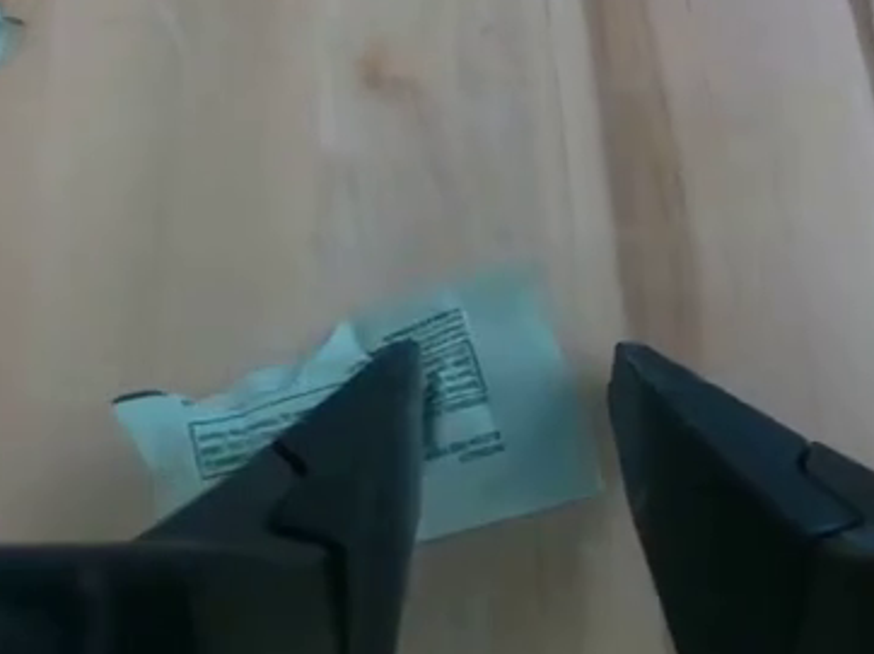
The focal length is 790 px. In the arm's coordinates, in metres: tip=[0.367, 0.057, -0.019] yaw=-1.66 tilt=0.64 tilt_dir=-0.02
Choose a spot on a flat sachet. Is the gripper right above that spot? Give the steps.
Flat sachet: at (479, 404)
Where the gripper would land: (534, 385)
Offset right in the picture ≈ -0.008 m
Offset up in the picture ≈ -0.003 m
Picture right, in the arm's axes = (cos(yaw), sin(yaw)) = (cos(-1.66), sin(-1.66)) = (-0.089, -0.996)
Picture up, in the arm's axes = (-sin(yaw), cos(yaw)) = (0.996, -0.089)
Move = offset right × picture right + offset up × picture up = -0.008 × (-0.089, -0.996) + (-0.003) × (0.996, -0.089) = (-0.002, 0.008) m
Target = tip + move = (0.367, 0.057) + (-0.002, 0.008) = (0.365, 0.065) m
Length of the move = √((-0.002)² + 0.008²) = 0.008 m
Lined up (within 0.02 m)? 0.008 < 0.02, so yes
